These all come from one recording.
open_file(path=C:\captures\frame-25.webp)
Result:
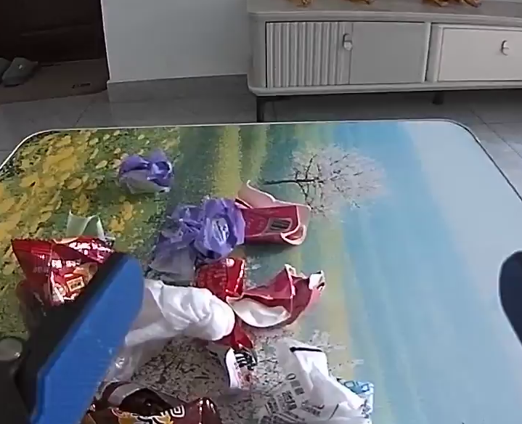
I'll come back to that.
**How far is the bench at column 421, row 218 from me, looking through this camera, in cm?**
around 38.2 centimeters

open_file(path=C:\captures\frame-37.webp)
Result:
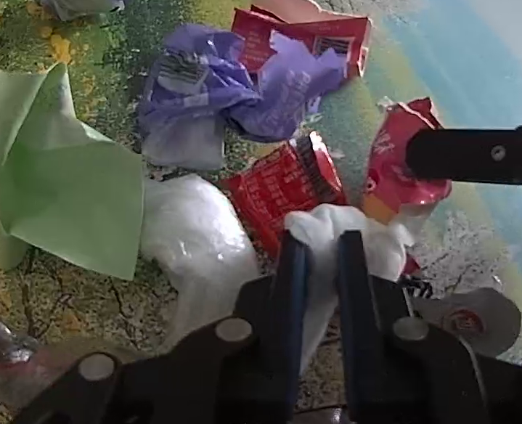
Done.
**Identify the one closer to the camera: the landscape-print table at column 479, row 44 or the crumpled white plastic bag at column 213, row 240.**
the crumpled white plastic bag

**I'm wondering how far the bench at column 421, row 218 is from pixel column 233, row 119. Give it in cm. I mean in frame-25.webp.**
around 128.4 centimeters

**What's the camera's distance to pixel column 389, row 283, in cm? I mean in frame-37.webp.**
around 10.0 centimeters

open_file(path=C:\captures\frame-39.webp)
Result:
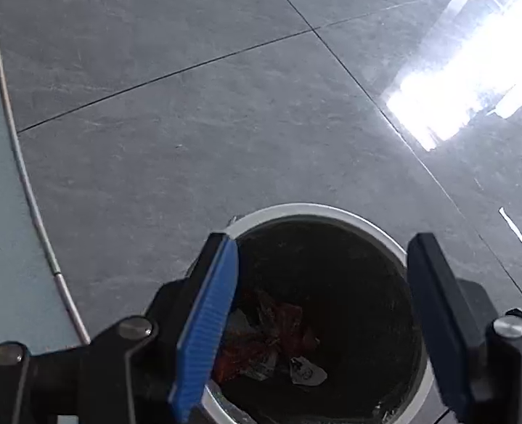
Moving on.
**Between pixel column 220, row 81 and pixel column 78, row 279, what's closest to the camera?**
pixel column 78, row 279

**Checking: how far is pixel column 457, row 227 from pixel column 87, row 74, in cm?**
around 74.2 centimeters

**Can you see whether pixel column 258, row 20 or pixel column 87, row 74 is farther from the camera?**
pixel column 258, row 20

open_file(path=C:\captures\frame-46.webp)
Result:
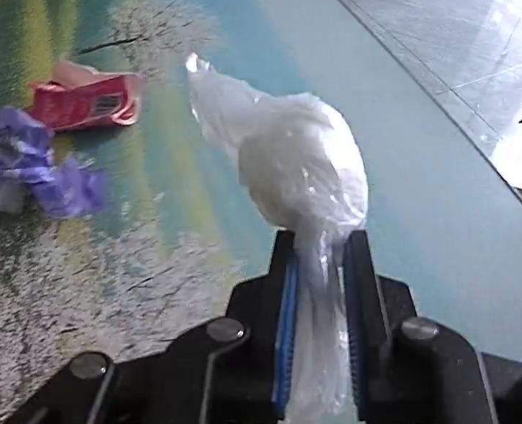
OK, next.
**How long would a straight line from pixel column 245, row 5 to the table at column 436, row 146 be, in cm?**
around 21.6 centimeters

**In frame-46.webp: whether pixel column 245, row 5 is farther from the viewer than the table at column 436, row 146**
yep

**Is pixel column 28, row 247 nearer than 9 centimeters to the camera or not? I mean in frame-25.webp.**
nope

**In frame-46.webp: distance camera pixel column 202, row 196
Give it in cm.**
around 26.0 centimeters

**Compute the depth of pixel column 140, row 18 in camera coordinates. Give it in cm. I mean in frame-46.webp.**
around 35.3 centimeters

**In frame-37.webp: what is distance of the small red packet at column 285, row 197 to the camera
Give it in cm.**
around 16.4 centimeters

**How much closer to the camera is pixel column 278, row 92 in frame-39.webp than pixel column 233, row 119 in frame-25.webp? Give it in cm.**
77.6 centimeters

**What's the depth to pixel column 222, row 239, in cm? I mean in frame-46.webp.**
around 24.5 centimeters

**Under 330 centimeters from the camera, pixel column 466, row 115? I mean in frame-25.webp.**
yep

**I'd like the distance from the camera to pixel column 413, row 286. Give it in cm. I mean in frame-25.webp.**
around 31.9 centimeters

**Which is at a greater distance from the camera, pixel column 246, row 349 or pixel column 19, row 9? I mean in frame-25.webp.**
pixel column 19, row 9

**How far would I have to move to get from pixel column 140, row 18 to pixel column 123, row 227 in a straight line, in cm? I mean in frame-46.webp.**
around 20.8 centimeters

